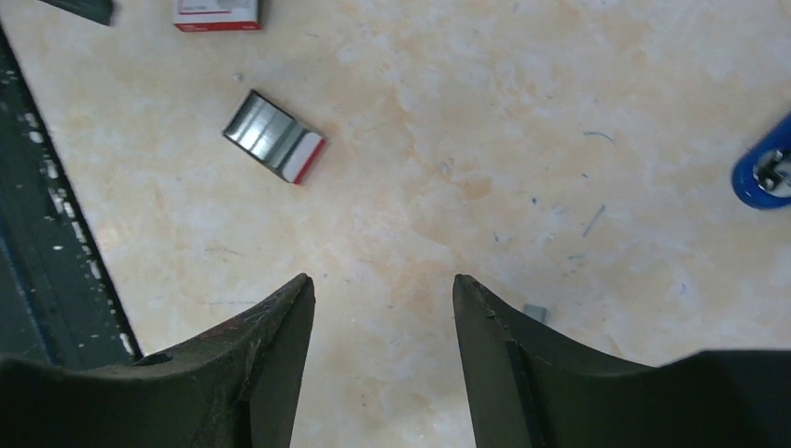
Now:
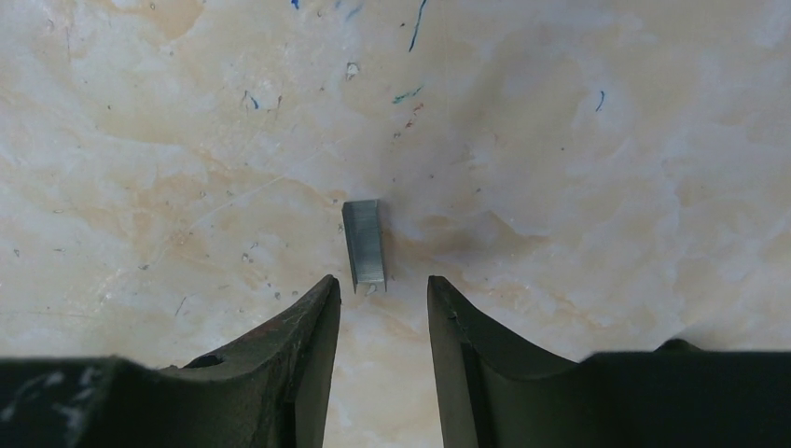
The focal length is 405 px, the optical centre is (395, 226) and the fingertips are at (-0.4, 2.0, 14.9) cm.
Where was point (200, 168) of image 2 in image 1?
[452, 261]
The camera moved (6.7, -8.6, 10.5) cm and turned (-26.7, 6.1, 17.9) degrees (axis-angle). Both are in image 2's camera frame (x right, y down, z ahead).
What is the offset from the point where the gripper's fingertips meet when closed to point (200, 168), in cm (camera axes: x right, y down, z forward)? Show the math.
In image 1: (452, 261)
Lens distortion: small
Without the rotation = (452, 261) rotated by (26.7, -6.1, -17.9) degrees = (389, 54)
Shift in x = 389 - 200 = 189 px
Pixels from centre = 389 - 395 = -6 px
Depth = (focal length · move right - pixels from centre · move ahead) / shift = (405 · 6.7 - (-6) · 10.5) / 189 = (2713.5 - (-63)) / 189 = 2776.5 / 189 = 14.7 cm
Right of the camera = (x - centre x) · depth / focal length = (200 - 395) · 14.7 / 405 = -7.1 cm
Down from the camera = (y - centre y) · depth / focal length = (168 - 226) · 14.7 / 405 = -2.1 cm
From the fingertips = (right, down, depth) - fingertips = (-7.1, -2.1, 14.7) - (-0.4, 2.0, 14.9) = (-6.7, -4.1, -0.2) cm
Would the fingertips close on that exact spot? no
